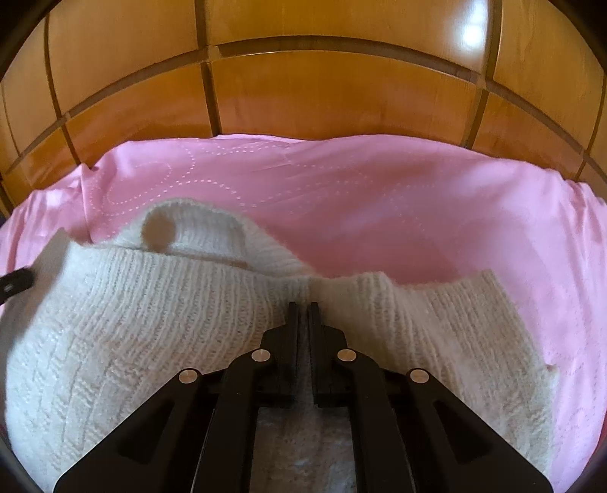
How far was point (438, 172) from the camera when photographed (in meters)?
0.21

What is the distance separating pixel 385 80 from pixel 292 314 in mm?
292

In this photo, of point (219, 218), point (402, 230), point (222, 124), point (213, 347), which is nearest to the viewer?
point (213, 347)

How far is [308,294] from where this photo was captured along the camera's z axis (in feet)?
0.39

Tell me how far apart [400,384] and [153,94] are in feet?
1.40

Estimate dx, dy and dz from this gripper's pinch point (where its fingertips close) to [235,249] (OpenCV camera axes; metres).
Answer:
(-0.040, -0.038, 0.003)

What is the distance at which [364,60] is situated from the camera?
0.679ft

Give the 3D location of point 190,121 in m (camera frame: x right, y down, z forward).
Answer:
(-0.170, -0.200, 0.287)

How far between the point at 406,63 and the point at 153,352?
363 mm

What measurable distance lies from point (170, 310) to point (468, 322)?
158mm

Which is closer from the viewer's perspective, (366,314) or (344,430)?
(344,430)

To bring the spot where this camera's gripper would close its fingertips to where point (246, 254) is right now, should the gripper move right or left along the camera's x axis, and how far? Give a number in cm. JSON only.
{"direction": "left", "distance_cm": 3.2}

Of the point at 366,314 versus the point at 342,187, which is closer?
the point at 366,314

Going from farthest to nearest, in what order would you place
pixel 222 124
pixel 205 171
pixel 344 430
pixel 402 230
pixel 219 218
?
pixel 222 124 → pixel 205 171 → pixel 402 230 → pixel 219 218 → pixel 344 430

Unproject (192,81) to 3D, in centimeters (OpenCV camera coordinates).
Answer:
(-15.4, -23.9, 23.7)

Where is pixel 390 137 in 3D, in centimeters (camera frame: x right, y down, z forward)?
(11.3, -14.9, 26.2)

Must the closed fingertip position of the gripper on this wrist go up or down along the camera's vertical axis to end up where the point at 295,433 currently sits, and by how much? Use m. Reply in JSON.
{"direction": "down", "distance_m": 0.035}

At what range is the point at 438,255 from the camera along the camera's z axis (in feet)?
0.51

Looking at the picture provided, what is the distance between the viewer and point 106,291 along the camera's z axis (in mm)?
105

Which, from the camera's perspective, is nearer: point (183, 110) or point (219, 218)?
point (219, 218)

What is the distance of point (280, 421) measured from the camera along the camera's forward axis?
2.99 inches

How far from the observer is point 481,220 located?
17.6 centimetres

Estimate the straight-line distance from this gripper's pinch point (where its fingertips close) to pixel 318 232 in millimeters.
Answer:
64

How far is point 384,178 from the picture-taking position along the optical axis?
0.679ft

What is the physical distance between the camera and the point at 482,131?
0.792 feet

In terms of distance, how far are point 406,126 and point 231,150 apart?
0.777 ft

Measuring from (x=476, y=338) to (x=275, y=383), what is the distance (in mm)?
102
